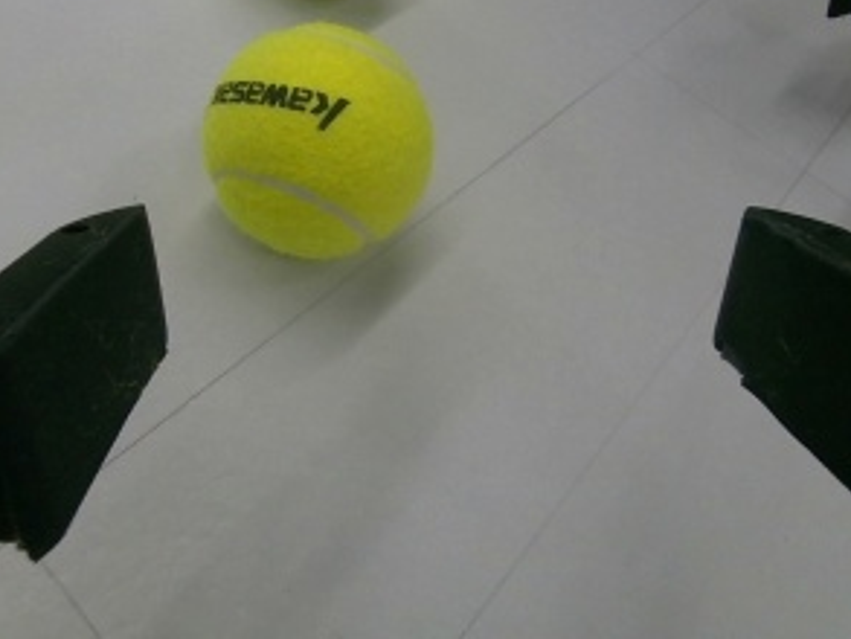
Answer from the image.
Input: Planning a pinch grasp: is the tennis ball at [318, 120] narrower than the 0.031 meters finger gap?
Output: No
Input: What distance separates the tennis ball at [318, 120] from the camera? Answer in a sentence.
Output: Relative to the camera, the tennis ball at [318, 120] sits at a depth of 15 centimeters.
